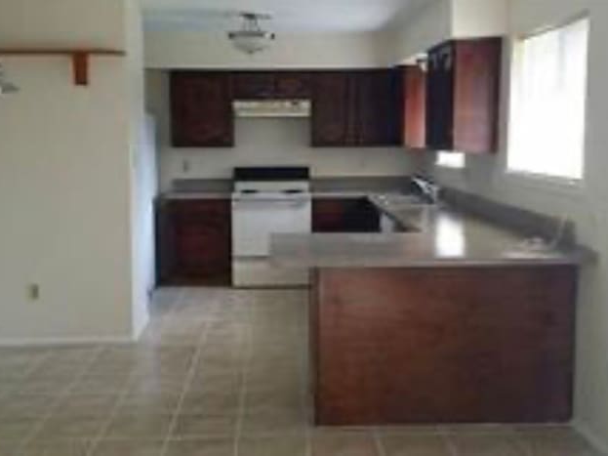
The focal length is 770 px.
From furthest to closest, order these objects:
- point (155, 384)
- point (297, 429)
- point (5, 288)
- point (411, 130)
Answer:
point (411, 130), point (5, 288), point (155, 384), point (297, 429)

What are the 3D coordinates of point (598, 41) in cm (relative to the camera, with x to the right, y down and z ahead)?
(135, -85, 354)

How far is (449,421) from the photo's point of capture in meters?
3.81

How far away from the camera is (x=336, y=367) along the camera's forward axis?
3.76 meters

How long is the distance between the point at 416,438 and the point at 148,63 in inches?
197

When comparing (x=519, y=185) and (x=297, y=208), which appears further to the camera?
(x=297, y=208)

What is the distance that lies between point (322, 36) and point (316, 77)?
399mm

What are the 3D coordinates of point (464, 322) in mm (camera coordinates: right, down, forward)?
(775, 459, 3745)

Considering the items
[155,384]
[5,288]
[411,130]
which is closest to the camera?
[155,384]

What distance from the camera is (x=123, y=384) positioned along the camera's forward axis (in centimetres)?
448

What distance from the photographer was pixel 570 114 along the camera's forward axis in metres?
4.12

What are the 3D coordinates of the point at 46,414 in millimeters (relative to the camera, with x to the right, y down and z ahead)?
(-1339, 969, 4011)

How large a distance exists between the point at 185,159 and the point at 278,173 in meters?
0.97

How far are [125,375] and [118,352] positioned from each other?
532 millimetres

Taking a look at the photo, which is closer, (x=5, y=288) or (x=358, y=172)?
(x=5, y=288)

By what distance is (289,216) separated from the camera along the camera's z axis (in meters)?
7.37

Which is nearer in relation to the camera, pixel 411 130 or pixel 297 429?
pixel 297 429

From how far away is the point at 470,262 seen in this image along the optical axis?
3.59 meters

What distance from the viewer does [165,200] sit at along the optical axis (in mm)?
7414

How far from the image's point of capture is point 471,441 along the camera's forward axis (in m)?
3.63

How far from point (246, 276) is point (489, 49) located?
3390 mm

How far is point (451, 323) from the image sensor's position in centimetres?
374

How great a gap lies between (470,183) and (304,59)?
8.68 feet
